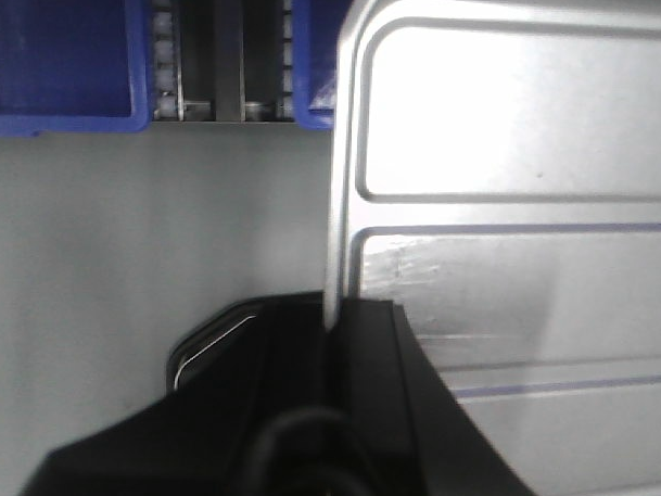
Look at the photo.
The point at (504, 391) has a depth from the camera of 15.1 cm.
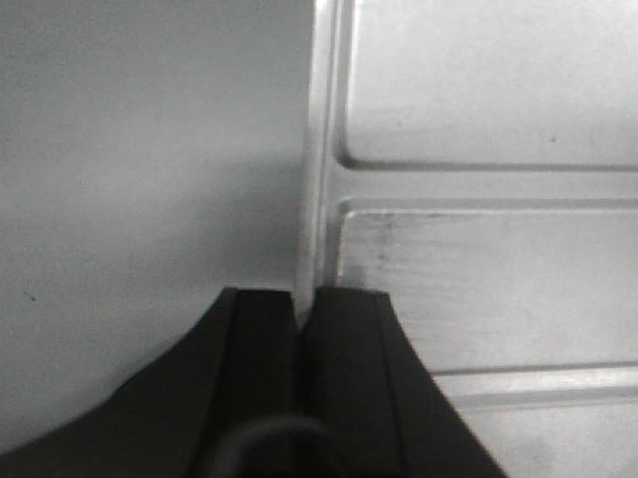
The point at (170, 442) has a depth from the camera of 6.8 cm.
